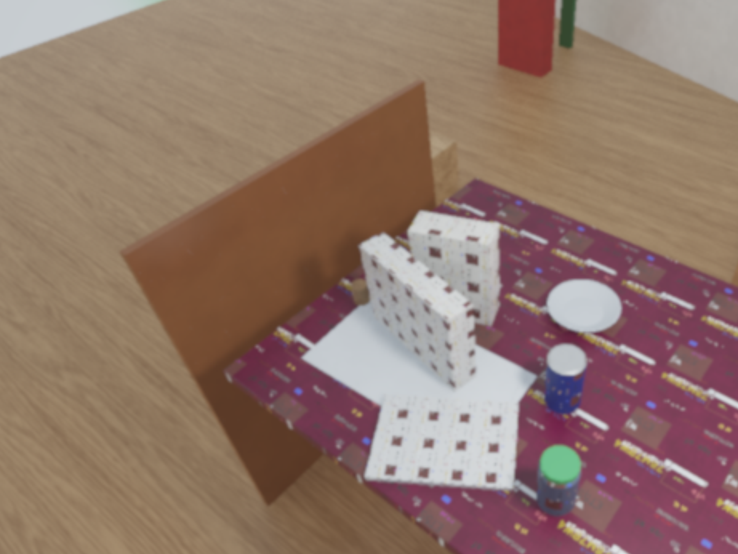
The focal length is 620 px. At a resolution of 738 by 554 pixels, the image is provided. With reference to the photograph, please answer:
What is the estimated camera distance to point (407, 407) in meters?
1.111

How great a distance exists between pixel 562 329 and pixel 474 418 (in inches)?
11.07

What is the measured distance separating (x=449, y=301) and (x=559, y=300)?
33.8 centimetres

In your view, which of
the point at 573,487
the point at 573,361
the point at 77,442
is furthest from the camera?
the point at 77,442

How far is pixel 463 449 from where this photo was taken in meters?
1.028

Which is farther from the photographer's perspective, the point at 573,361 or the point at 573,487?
the point at 573,361

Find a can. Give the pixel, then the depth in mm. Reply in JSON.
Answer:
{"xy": [564, 378], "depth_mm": 982}

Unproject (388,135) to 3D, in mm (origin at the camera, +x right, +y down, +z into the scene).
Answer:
(55, -351, 1566)

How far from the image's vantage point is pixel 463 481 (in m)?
0.986

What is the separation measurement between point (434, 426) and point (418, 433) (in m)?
0.030

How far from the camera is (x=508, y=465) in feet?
3.251

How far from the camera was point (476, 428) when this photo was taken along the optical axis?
3.456 ft

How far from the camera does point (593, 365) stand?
1.119 m

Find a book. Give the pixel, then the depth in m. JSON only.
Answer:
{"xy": [445, 442], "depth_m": 1.044}

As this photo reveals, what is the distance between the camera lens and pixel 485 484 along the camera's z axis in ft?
3.195

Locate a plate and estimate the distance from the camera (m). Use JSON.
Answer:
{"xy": [583, 305], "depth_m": 1.230}

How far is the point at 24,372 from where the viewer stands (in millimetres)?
2418

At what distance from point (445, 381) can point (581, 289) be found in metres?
0.367

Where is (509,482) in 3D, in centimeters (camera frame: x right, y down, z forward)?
(22.9, 33.3, 96.8)

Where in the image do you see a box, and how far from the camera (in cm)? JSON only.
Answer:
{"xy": [421, 311], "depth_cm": 107.1}
